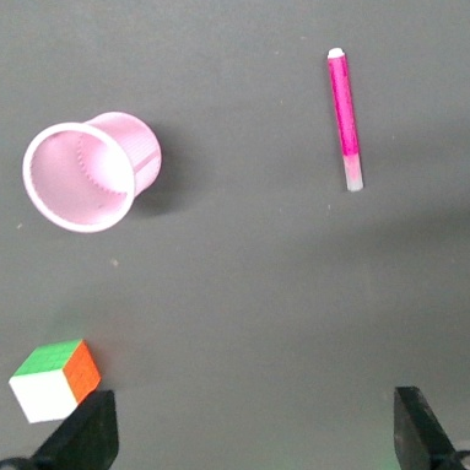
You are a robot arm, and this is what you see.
**Question:** For the longest reach from an image edge to the pink cup, should the arm enter from the right or left edge?
**Answer:** Right.

**Question:** If the pink cup must end up exactly halfway across the photo, which way does it travel, left or right?
**Answer:** Right.

